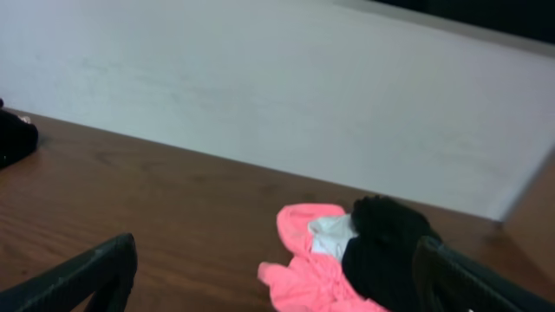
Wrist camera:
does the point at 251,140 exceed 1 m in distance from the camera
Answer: no
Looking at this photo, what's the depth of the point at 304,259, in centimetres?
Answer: 40.4 cm
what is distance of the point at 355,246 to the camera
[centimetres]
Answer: 39.3 cm
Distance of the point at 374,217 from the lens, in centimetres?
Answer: 40.9 cm
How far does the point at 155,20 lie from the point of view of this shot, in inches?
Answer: 21.1 in
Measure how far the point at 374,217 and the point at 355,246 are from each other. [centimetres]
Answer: 5.1 cm
